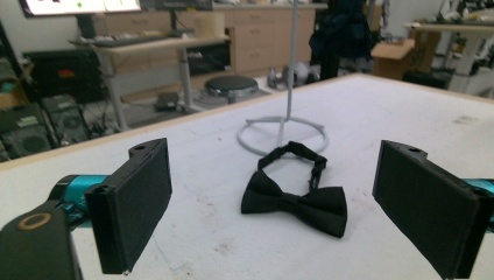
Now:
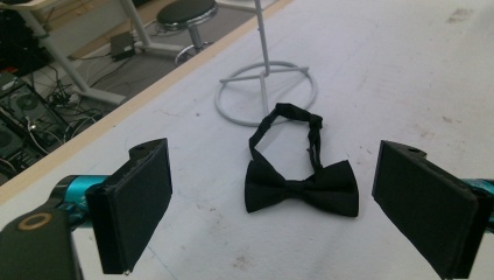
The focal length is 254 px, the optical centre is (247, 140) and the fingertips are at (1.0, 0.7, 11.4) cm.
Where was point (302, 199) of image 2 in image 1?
[294, 214]
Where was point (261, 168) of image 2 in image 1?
[263, 178]
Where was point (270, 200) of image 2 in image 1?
[265, 205]
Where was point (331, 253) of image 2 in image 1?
[310, 261]
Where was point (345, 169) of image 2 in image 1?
[338, 194]
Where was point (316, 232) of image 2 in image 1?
[300, 242]
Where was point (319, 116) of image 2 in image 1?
[325, 158]
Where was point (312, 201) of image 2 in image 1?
[303, 215]
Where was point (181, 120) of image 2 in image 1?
[204, 139]
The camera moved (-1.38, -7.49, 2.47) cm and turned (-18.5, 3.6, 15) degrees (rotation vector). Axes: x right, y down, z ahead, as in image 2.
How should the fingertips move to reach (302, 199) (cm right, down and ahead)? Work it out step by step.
Match in image 1: (294, 214)
Lens distortion: small
Without the rotation = (294, 214) rotated by (18.5, -3.6, -15) degrees = (283, 119)
Disparity in y = 119 - 199 = -80 px
Pixels from centre = 119 - 140 = -21 px
Depth = (focal length * move down - pixels from centre * move ahead) / disparity = (254 * (-7.49) - (-21) * 2.47) / (-80) = (-1902.46 - (-51.87)) / (-80) = -1850.59 / (-80) = 23.1 cm
Right of the camera = (x - centre x) * depth / focal length = (302 - 247) * 23.1 / 254 = 5.0 cm
Down from the camera = (y - centre y) * depth / focal length = (199 - 140) * 23.1 / 254 = 5.4 cm
From the fingertips = (right, down, depth) - fingertips = (5.0, 5.4, 23.1) - (1.0, 0.7, 11.4) = (4.0, 4.7, 11.7) cm
Between the fingers? no
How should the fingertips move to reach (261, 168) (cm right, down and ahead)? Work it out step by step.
Match in image 1: (263, 178)
Lens distortion: small
Without the rotation = (263, 178) rotated by (18.5, -3.6, -15) degrees = (246, 93)
Disparity in y = 93 - 168 = -75 px
Pixels from centre = 93 - 140 = -47 px
Depth = (focal length * move down - pixels from centre * move ahead) / disparity = (254 * (-7.49) - (-47) * 2.47) / (-75) = (-1902.46 - (-116.09)) / (-75) = -1786.37 / (-75) = 23.8 cm
Right of the camera = (x - centre x) * depth / focal length = (261 - 247) * 23.8 / 254 = 1.3 cm
Down from the camera = (y - centre y) * depth / focal length = (168 - 140) * 23.8 / 254 = 2.6 cm
From the fingertips = (right, down, depth) - fingertips = (1.3, 2.6, 23.8) - (1.0, 0.7, 11.4) = (0.3, 1.9, 12.4) cm
Between the fingers? no
